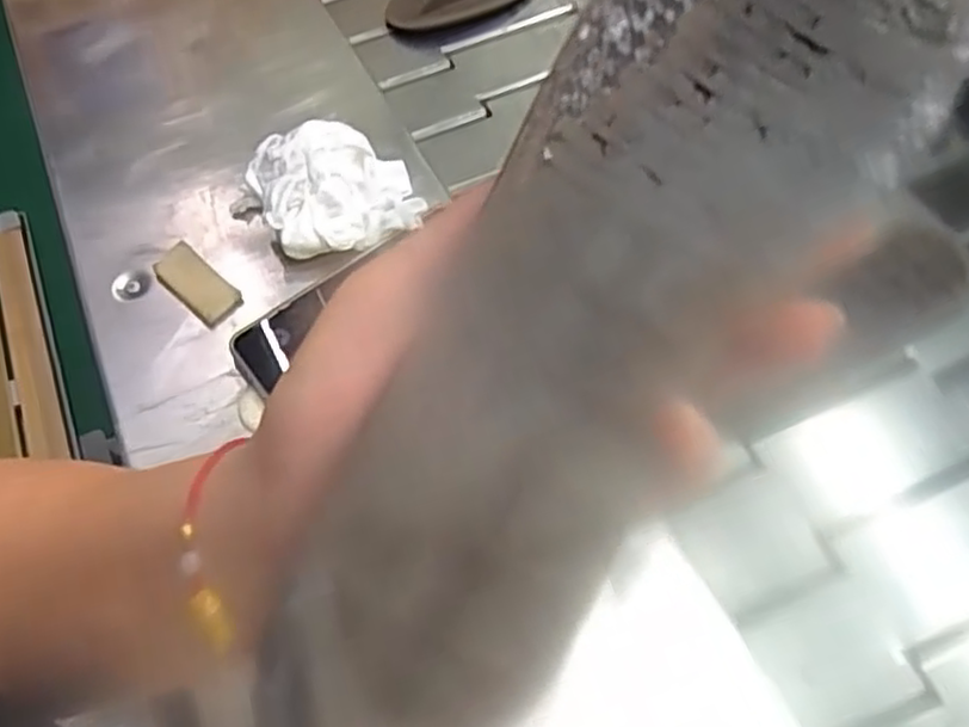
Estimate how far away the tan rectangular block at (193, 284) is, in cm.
51.2
